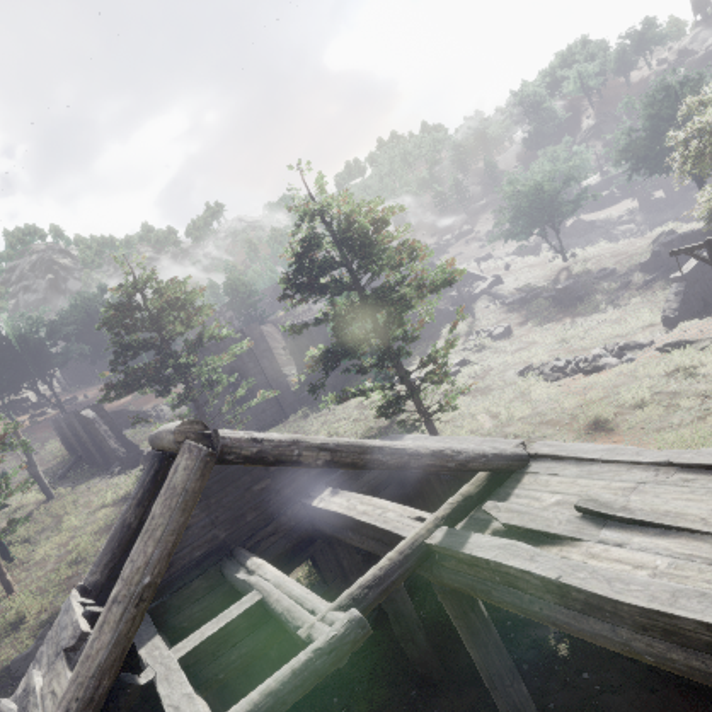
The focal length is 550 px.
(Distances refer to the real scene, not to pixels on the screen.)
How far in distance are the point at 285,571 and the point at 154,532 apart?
6.16 metres

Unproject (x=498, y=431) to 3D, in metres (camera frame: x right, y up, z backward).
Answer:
(5.45, -3.00, -21.01)

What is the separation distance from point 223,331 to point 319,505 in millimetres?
13698

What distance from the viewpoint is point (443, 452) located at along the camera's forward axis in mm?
8008

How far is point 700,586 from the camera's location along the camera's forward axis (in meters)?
5.04

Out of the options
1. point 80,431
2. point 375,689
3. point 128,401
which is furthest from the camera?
point 128,401

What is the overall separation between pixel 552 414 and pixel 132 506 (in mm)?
15837

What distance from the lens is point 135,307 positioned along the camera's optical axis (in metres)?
23.3

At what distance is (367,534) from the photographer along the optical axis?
372 inches

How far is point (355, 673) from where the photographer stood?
11.6 m

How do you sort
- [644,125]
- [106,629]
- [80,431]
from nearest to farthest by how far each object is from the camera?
[106,629], [80,431], [644,125]

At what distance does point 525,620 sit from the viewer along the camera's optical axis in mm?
11473

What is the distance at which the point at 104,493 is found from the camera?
30251 mm

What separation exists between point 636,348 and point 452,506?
66.8ft

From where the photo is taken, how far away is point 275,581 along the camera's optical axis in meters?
8.62

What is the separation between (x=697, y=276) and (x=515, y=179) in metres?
23.2

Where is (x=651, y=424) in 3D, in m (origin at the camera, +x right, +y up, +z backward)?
(9.56, -2.31, -17.82)

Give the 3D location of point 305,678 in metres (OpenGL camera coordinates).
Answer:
(-0.62, -3.93, -6.30)

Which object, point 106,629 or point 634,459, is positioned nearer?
point 106,629

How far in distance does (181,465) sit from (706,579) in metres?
5.49

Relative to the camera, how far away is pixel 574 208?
4957cm

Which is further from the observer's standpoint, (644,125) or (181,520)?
(644,125)

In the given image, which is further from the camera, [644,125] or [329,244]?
[644,125]
